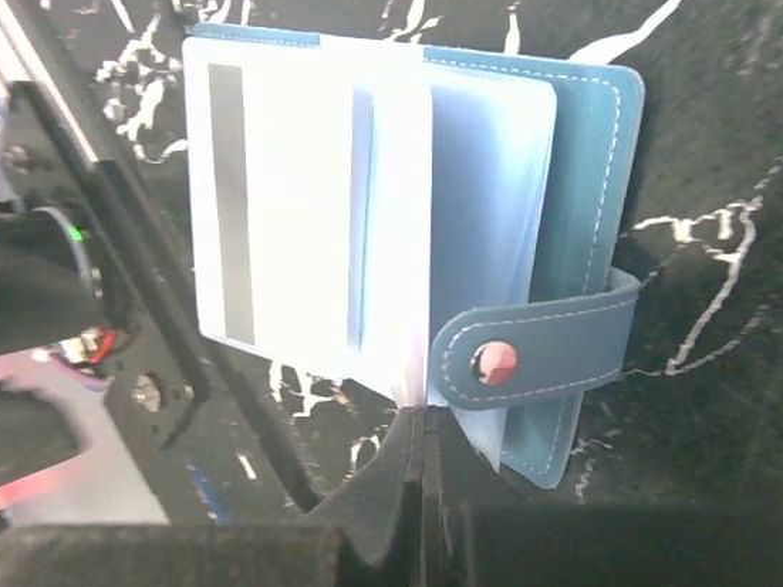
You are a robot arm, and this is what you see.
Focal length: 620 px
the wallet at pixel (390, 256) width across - 9.3 cm.
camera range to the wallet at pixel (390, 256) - 16.5 cm.
